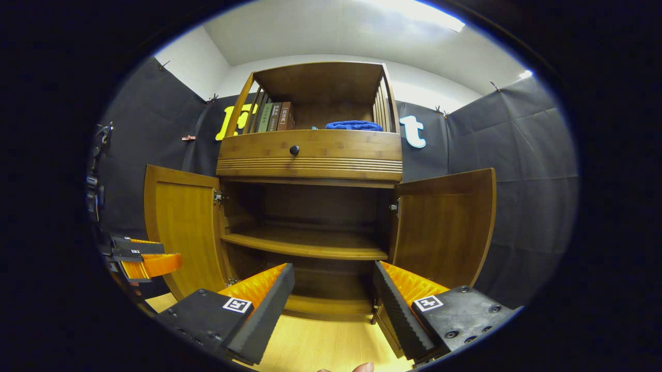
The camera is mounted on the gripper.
Prompt: Need depth of the point at [379, 172] from the camera. Use a full sentence.
Response: In camera coordinates, the point at [379, 172] has a depth of 393 millimeters.

Prompt: Tell me: the point at [303, 93] or the point at [422, 268], which is nearer the camera? Use a full sentence.
Response: Depth-wise, of the point at [303, 93] and the point at [422, 268], the nearer is the point at [422, 268].

Prompt: In three-dimensional space, how far apart are the point at [422, 255] and the point at [422, 268]? Use a full sentence.
Response: Going straight from the point at [422, 255] to the point at [422, 268] covers 29 millimeters.

